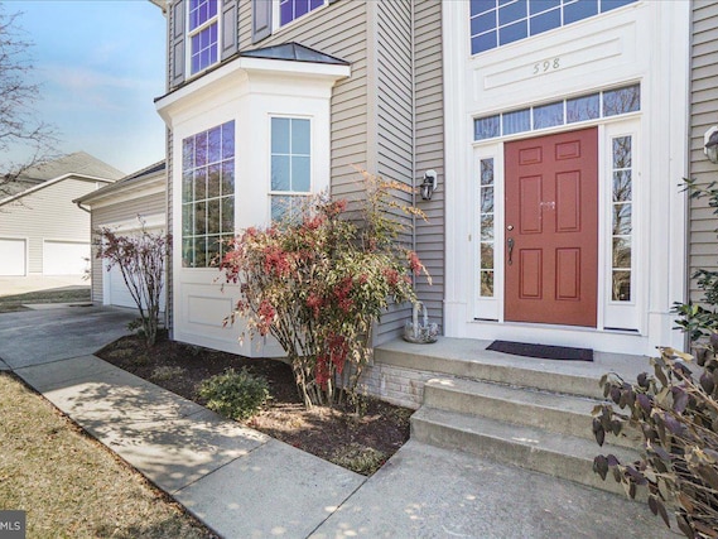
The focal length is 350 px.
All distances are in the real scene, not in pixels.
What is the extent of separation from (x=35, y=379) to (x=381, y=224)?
4424 millimetres

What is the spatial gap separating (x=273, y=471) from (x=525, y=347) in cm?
272

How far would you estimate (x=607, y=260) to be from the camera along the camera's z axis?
3673 millimetres

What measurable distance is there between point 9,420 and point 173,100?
3.99m

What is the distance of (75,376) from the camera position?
4.08 metres

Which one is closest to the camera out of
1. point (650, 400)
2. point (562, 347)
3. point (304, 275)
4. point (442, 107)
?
point (650, 400)

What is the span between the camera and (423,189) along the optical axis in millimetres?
4358

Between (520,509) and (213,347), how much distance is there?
139 inches

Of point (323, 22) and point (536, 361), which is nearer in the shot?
point (536, 361)

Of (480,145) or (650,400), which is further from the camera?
(480,145)

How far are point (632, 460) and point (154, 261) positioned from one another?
634cm

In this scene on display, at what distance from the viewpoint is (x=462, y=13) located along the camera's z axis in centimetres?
432

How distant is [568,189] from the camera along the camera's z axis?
151 inches

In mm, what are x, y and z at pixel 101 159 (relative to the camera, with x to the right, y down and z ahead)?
(-16693, -7095, 21881)

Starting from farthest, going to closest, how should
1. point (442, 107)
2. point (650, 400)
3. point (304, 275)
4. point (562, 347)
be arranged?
point (442, 107) → point (562, 347) → point (304, 275) → point (650, 400)

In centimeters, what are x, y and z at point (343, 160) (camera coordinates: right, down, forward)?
(-18, -124, 400)

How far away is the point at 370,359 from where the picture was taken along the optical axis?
3.73m

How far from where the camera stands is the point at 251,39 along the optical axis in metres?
5.07

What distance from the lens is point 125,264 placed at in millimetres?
5474

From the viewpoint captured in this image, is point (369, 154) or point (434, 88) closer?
point (369, 154)

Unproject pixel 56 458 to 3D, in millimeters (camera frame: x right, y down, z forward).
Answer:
(-2268, 1416, 2510)

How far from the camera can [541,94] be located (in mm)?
3871

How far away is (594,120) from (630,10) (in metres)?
1.05
